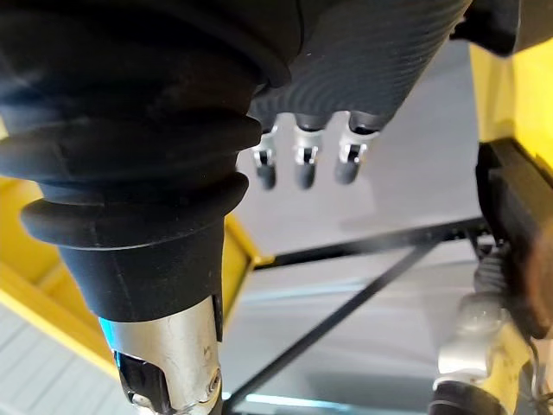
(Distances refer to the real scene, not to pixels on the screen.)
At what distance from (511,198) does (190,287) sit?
12.89 inches

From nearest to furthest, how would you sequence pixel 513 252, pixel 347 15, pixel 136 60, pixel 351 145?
pixel 136 60 → pixel 347 15 → pixel 351 145 → pixel 513 252

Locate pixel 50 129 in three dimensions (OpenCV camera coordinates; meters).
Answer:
(-0.040, -0.016, 0.048)

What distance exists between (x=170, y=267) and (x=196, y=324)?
0.02 meters

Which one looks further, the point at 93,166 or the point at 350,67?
the point at 350,67

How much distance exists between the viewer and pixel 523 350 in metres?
0.26

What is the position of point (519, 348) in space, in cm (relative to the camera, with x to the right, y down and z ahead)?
(24.5, 12.8, 25.4)

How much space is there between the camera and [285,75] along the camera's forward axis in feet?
0.22

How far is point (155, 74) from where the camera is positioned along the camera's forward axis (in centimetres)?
4.7

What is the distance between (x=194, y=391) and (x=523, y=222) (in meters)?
0.31

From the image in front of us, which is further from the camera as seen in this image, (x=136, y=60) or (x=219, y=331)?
(x=219, y=331)

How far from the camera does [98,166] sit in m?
0.05

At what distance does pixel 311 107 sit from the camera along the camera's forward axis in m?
0.11

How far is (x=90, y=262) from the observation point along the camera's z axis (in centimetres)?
6.1

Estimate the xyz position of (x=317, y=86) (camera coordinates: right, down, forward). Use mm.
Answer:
(17, -47, 94)

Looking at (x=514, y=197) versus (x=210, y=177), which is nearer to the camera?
(x=210, y=177)

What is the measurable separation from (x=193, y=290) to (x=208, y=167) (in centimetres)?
3.5

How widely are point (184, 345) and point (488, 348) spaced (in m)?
0.30

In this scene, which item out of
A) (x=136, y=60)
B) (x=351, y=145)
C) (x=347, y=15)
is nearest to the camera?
(x=136, y=60)

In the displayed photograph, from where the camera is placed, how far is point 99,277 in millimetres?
63

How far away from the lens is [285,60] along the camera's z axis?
64 mm

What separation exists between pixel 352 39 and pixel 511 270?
313 millimetres

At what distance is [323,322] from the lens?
1.650ft
